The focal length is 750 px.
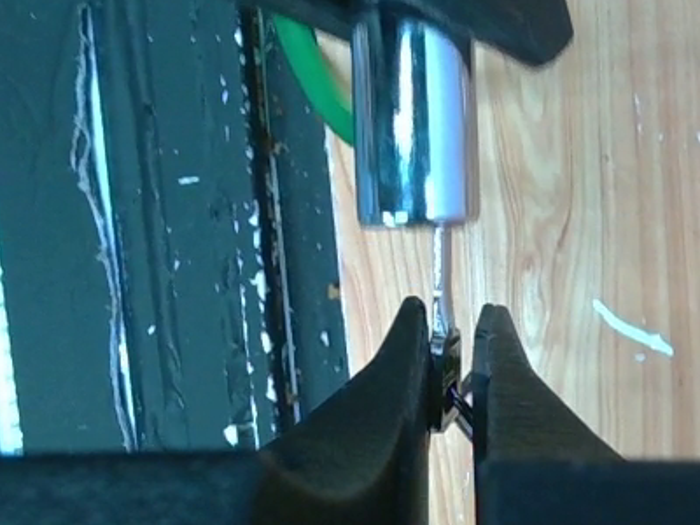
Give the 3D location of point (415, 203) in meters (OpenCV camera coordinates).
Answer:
(0.011, -0.010, 0.124)

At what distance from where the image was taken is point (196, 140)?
31.4cm

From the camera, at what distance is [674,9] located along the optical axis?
0.243m

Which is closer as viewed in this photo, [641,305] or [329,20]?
[329,20]

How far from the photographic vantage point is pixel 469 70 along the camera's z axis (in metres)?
0.125

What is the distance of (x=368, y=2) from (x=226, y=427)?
0.234m

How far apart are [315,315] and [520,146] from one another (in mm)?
109

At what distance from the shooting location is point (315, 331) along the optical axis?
31.5 cm

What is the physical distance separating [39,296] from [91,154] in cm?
6.5

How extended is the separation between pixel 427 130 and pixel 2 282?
276 millimetres

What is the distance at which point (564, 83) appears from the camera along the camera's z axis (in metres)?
0.260

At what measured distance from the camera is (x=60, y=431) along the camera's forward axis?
0.349 m

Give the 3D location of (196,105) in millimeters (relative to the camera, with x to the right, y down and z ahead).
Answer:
(-59, -62, 312)

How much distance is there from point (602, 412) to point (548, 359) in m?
0.028

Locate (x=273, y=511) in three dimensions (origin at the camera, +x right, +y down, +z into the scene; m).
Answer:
(-0.004, 0.012, 0.040)

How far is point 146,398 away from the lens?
33.6 centimetres

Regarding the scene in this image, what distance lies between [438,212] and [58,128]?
24.8 cm

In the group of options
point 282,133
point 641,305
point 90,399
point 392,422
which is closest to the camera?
point 392,422

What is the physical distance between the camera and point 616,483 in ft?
0.104

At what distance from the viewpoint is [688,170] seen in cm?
24.9

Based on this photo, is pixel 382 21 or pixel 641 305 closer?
pixel 382 21

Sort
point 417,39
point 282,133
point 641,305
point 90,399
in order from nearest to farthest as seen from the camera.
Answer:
point 417,39
point 641,305
point 282,133
point 90,399
